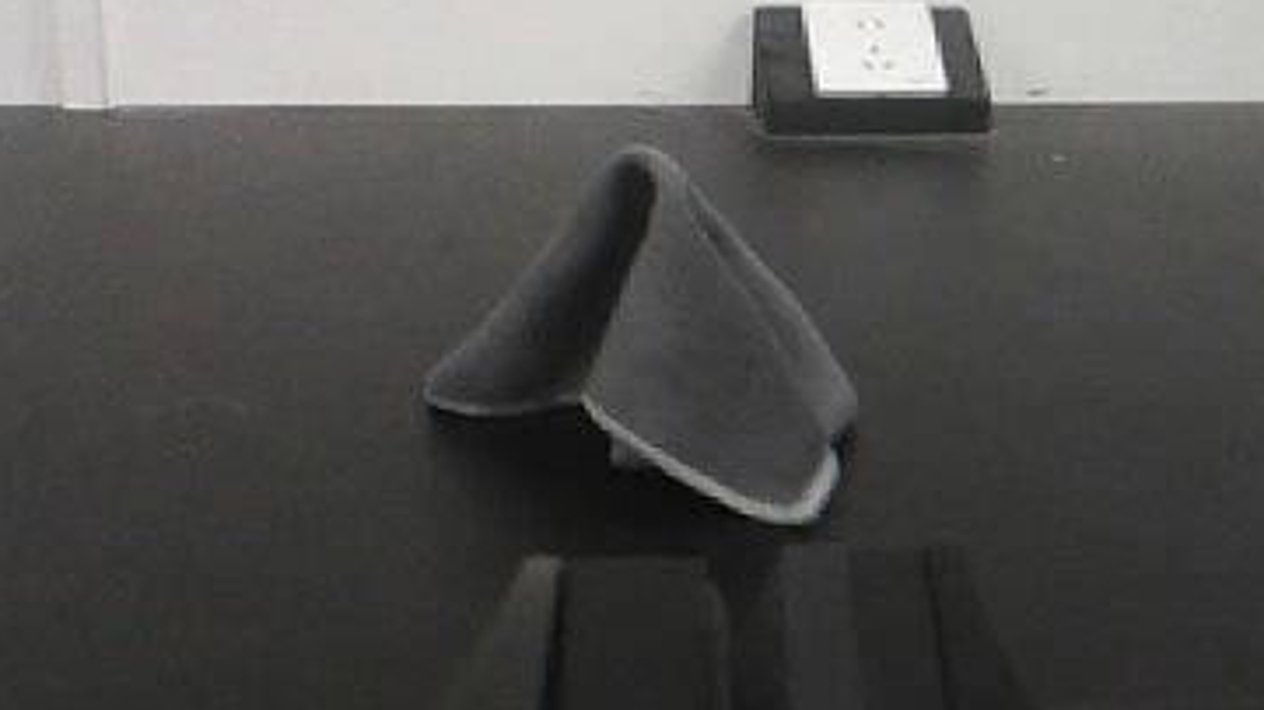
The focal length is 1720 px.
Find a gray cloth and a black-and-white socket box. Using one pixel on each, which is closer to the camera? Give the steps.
Gray cloth: at (670, 344), depth ≈ 59.0 cm
Black-and-white socket box: at (870, 68), depth ≈ 109.9 cm
Depths: 59.0 < 109.9
Answer: gray cloth
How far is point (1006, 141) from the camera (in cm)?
108.5
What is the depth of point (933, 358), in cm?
72.4
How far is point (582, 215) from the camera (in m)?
0.628
